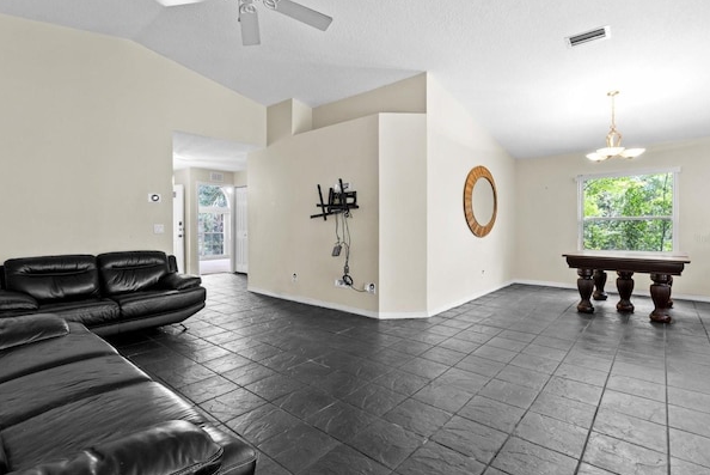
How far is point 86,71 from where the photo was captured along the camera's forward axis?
13.8 feet

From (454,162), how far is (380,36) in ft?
6.36

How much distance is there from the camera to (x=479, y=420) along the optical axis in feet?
6.97

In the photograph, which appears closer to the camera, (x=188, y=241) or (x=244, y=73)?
(x=244, y=73)

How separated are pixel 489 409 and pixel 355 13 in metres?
3.48

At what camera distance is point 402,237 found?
4445 mm

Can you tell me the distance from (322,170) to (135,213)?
95.7 inches

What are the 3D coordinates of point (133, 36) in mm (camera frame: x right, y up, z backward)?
(-2637, 2389, -4370)

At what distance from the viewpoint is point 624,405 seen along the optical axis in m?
2.30

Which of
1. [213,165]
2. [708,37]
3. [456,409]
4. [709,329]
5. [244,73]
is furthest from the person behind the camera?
[213,165]

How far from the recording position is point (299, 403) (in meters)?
2.33

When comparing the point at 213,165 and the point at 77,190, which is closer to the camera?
the point at 77,190

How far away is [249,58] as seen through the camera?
14.9 feet

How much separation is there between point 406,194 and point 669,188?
4.49 m

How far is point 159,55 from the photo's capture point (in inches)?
185

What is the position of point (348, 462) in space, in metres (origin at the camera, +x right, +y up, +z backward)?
(-0.03, -1.08, -1.75)

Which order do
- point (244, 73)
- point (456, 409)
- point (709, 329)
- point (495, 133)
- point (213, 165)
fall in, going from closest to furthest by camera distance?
point (456, 409), point (709, 329), point (244, 73), point (495, 133), point (213, 165)

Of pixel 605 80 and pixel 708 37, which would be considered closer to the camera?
pixel 708 37

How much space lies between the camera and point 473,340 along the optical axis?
3.59 m

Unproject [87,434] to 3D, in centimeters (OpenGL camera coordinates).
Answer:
(-87, -64, -119)

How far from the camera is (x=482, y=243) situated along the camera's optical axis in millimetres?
5763

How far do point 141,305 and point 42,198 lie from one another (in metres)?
1.73

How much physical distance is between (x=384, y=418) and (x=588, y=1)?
3.54m
